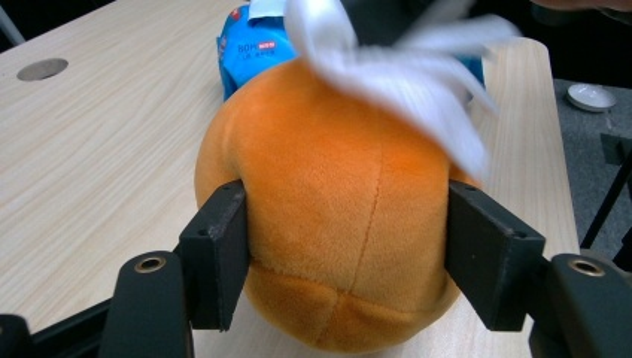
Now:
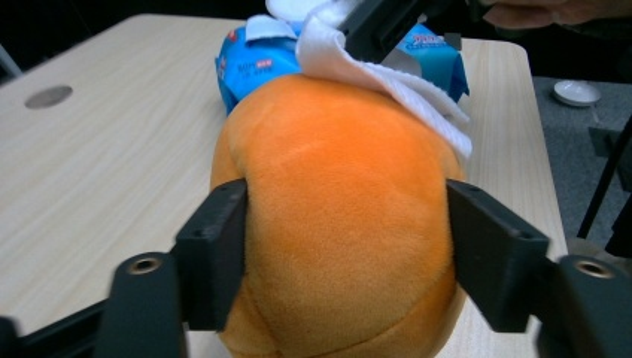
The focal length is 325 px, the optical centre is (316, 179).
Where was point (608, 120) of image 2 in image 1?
[622, 127]
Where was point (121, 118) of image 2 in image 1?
[116, 96]
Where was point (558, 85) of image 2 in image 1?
[572, 88]
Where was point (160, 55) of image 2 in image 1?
[161, 33]
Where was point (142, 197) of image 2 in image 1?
[130, 181]
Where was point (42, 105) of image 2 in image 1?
[35, 77]
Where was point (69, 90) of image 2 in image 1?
[65, 63]
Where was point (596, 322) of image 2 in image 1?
on the gripper
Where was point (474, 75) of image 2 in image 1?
[491, 71]
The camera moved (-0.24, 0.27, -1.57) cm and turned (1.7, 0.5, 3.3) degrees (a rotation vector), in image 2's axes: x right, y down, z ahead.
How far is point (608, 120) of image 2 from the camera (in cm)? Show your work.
Match in image 1: (622, 127)
Lens distortion: small
Without the rotation = (622, 127) rotated by (-1.7, -0.5, -3.3) degrees = (612, 120)
Disparity in x = 612 − 608 = 4 px, too small to triangulate
Depth ≈ 127.6 cm
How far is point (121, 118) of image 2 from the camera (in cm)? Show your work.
Match in image 1: (116, 96)
Lens distortion: small
Without the rotation = (116, 96) rotated by (-1.7, -0.5, -3.3) degrees = (109, 117)
Disparity in x = 109 − 121 = -12 px
Pixels from centre = 109 − 316 = -207 px
Depth = (focal length × move right − pixels from centre × move ahead) ÷ disparity = (325 × (-0.24) − (-207) × (-1.57)) ÷ (-12) = (-78 − 324.99) ÷ (-12) = -402.99 ÷ (-12) = 33.6 cm
